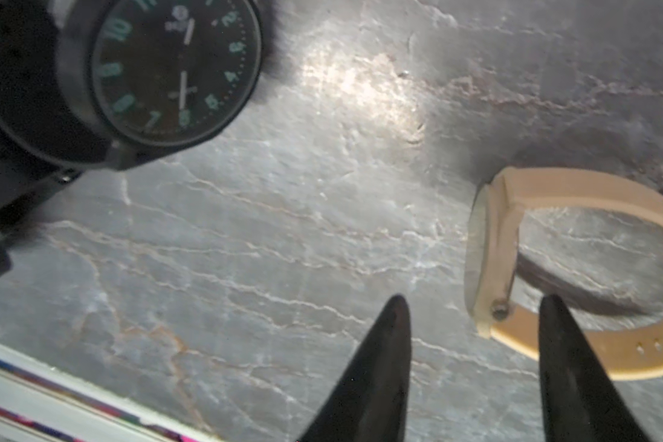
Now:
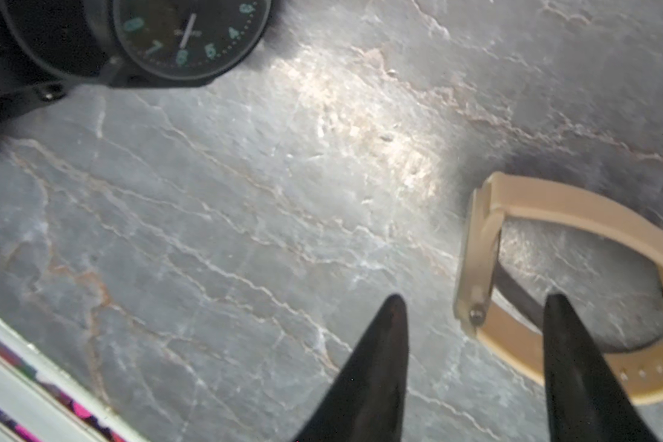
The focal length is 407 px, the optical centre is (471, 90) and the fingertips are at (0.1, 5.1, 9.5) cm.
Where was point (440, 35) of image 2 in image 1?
[446, 23]
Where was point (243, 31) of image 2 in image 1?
[240, 71]
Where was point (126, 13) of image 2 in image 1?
[112, 93]
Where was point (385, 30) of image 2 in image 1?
[386, 32]
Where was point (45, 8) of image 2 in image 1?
[31, 96]
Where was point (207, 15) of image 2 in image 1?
[198, 68]
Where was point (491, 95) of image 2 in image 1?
[512, 74]
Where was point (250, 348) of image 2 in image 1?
[328, 361]
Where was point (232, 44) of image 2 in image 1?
[232, 88]
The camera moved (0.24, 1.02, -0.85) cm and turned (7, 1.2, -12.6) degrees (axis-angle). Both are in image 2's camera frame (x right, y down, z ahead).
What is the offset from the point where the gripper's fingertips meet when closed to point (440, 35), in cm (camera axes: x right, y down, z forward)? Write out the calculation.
In image 1: (446, 23)
Lens distortion: small
Corrected for the turn = (446, 23) rotated by (-7, -1.2, 12.6) degrees = (448, 68)
Shift in y = 68 - 35 = 33 px
Pixels from centre = 68 - 90 = -22 px
Depth = (focal length * move down - pixels from centre * move ahead) / shift = (407 * 1.02 - (-22) * (-0.85)) / 33 = (415.14 - 18.7) / 33 = 396.44 / 33 = 12.0 cm
Right of the camera = (x - centre x) * depth / focal length = (440 - 471) * 12.0 / 407 = -0.9 cm
Down from the camera = (y - centre y) * depth / focal length = (35 - 90) * 12.0 / 407 = -1.6 cm
Offset = (right, down, depth) - fingertips = (-0.9, -1.6, 12.0) - (0.1, 5.1, 9.5) = (-1.0, -6.7, 2.5) cm
If I closed now, would that point be between the fingertips? no
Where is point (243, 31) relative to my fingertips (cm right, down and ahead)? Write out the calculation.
In image 1: (240, 71)
Lens distortion: small
Corrected for the turn = (240, 71) rotated by (-7, -1.2, 12.6) degrees = (234, 69)
Shift in y = 69 - 31 = 38 px
Pixels from centre = 69 - 90 = -21 px
Depth = (focal length * move down - pixels from centre * move ahead) / shift = (407 * 1.02 - (-21) * (-0.85)) / 38 = (415.14 - 17.85) / 38 = 397.29 / 38 = 10.5 cm
Right of the camera = (x - centre x) * depth / focal length = (243 - 471) * 10.5 / 407 = -5.9 cm
Down from the camera = (y - centre y) * depth / focal length = (31 - 90) * 10.5 / 407 = -1.5 cm
Offset = (right, down, depth) - fingertips = (-5.9, -1.5, 10.5) - (0.1, 5.1, 9.5) = (-6.0, -6.6, 1.0) cm
If I closed now, would that point be between the fingertips? no
